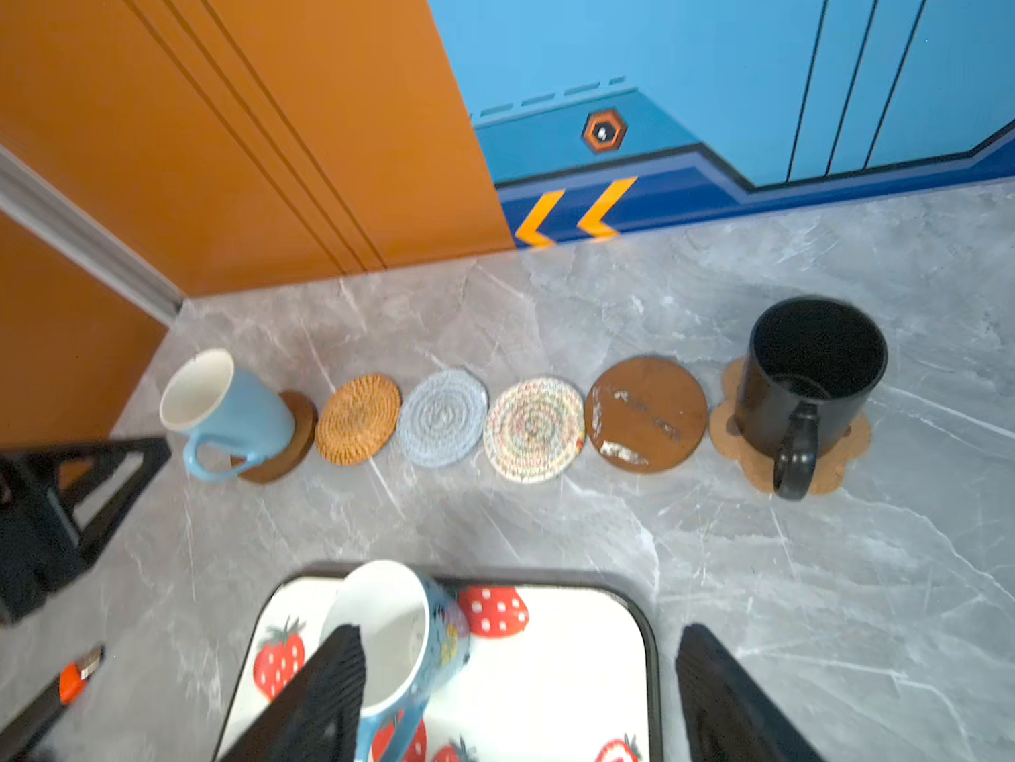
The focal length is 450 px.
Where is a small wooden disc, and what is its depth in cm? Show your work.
Pixel: (647, 404)
Edge pixels: (604, 457), (688, 373)
Span in pixels = sqrt((688 - 604)**2 + (457 - 373)**2) = 119 px
Real span ~ 10.9 cm
Depth = focal length * real span / span in pixels = 450 * 10.9 / 119 = 41.2 cm
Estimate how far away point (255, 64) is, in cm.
45.3
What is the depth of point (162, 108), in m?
0.500
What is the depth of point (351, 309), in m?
0.616
